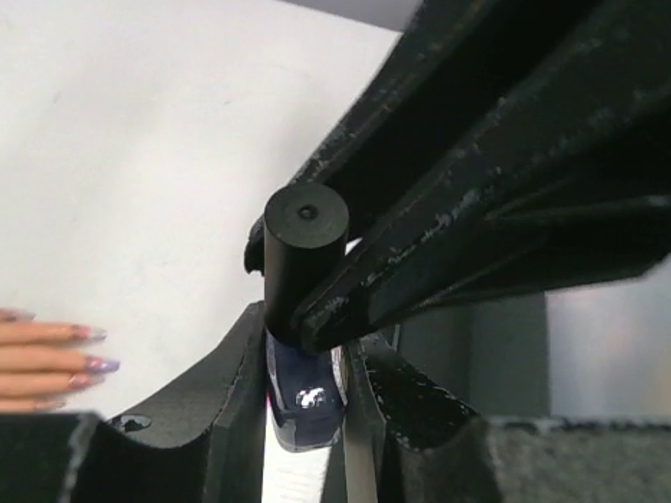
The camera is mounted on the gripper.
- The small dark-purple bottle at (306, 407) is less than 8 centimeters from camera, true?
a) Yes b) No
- b
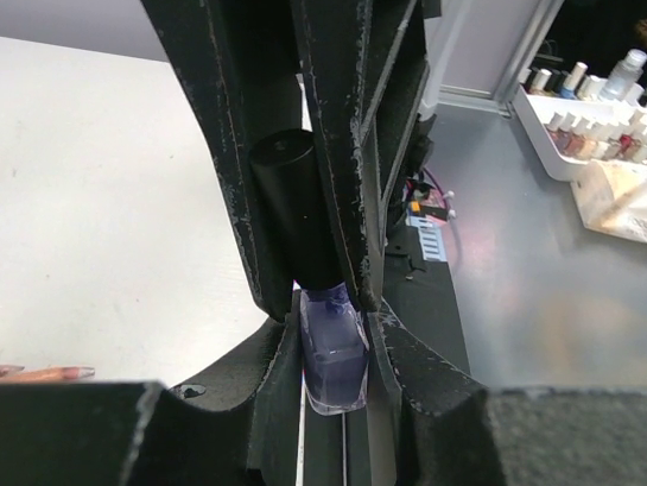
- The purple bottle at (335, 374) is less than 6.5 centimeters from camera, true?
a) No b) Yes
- a
